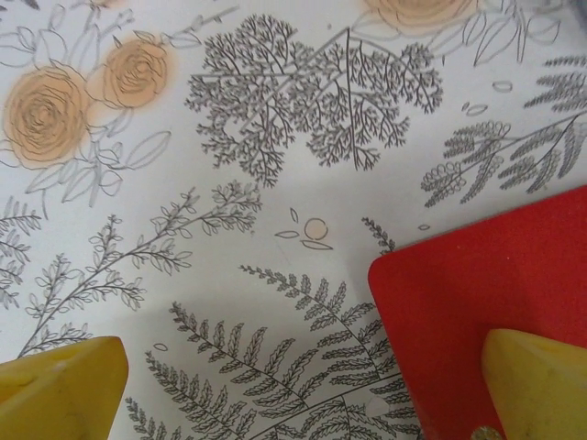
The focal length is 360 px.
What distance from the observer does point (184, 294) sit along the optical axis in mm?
124

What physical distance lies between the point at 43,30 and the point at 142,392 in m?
0.146

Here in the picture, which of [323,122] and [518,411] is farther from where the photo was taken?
[323,122]

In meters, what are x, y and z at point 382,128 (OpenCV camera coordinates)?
(0.028, -0.029, 0.114)

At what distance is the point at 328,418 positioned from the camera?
112 millimetres

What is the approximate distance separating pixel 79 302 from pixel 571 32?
0.610ft

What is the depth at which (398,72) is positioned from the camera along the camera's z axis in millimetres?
115

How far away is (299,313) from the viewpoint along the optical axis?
116 mm

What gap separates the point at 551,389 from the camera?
0.069m

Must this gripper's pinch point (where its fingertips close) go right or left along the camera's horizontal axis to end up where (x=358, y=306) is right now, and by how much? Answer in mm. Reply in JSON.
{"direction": "right", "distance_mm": 18}

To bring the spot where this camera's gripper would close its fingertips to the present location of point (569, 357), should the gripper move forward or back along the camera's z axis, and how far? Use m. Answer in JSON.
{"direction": "back", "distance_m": 0.020}

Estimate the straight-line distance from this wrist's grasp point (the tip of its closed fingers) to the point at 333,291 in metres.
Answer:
0.025

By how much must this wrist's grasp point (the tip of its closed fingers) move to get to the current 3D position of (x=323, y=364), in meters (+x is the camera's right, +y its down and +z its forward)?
(0.007, 0.011, 0.019)

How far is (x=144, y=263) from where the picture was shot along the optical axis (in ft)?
0.418

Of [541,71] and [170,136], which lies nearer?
[541,71]

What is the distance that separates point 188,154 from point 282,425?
3.81 inches

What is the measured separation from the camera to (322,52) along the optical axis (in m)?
0.120

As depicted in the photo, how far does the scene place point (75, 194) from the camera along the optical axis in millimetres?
135

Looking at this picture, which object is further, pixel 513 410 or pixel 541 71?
pixel 541 71

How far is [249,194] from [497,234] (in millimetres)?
77

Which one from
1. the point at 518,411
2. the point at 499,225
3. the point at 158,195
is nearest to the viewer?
the point at 518,411

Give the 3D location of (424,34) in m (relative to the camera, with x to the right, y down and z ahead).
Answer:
(0.041, -0.060, 0.114)

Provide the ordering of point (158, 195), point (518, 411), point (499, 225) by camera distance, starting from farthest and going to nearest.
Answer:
point (158, 195) > point (499, 225) > point (518, 411)

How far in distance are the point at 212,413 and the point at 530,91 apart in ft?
0.473

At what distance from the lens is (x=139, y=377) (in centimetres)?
12.5

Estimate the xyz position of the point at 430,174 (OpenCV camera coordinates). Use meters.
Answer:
(0.042, -0.014, 0.111)
